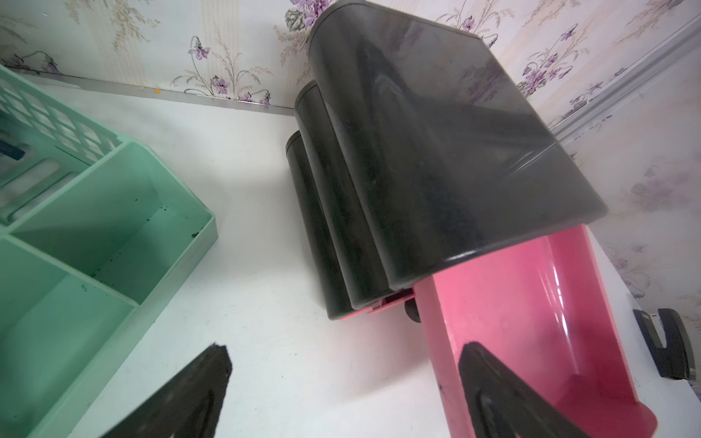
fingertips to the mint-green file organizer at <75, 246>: 8.2 in
